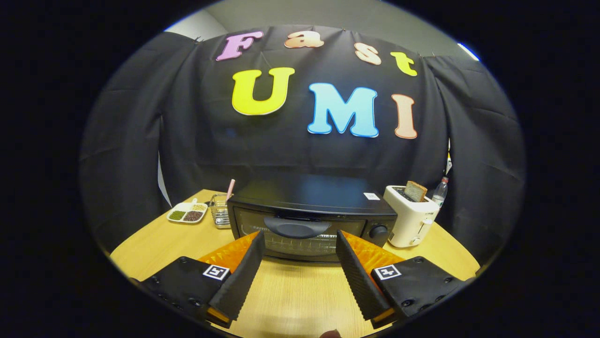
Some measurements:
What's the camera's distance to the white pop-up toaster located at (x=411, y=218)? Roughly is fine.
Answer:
Approximately 319 mm.
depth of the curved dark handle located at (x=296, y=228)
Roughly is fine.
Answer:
Approximately 226 mm.
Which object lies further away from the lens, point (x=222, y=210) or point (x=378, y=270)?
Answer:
Point (x=222, y=210).
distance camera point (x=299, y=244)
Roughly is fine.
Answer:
Approximately 269 mm.
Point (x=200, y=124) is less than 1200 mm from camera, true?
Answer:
Yes.
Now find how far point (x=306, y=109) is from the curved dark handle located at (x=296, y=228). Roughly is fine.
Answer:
Approximately 675 mm.
